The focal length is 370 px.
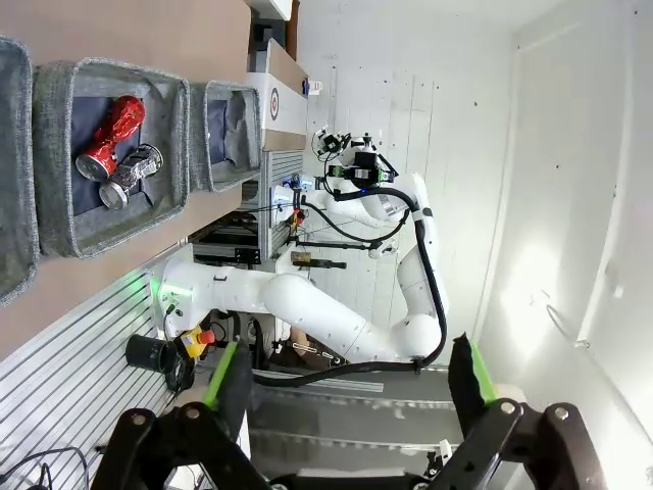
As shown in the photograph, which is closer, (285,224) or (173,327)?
(173,327)

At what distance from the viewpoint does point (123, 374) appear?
0.744 meters

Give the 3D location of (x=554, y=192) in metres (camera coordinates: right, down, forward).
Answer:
(1.753, -0.458, 2.481)

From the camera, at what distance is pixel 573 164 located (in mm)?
2191

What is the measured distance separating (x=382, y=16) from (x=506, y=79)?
1.378 m

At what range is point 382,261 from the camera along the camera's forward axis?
12.674ft

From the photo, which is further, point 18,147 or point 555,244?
point 555,244

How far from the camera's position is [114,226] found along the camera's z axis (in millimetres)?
483

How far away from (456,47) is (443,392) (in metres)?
3.687

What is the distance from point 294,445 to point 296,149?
273.1cm

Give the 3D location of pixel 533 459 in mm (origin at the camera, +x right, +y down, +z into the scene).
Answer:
(62, 63, 88)

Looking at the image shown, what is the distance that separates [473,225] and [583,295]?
171.1 centimetres

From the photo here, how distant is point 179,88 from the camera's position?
0.519 meters

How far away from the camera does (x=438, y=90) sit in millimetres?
3245

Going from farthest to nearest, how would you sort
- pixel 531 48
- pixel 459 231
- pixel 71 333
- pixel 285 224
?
1. pixel 459 231
2. pixel 531 48
3. pixel 285 224
4. pixel 71 333

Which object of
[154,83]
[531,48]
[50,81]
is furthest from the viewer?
[531,48]

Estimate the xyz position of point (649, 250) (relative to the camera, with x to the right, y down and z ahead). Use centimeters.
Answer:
(168.1, -0.4, 141.1)

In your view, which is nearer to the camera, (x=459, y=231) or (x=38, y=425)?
(x=38, y=425)

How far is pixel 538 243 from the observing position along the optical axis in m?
2.729

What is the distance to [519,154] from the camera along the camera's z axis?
123.75 inches

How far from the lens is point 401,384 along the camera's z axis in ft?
13.259

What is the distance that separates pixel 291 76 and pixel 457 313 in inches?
120.69

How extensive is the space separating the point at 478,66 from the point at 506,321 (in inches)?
98.06
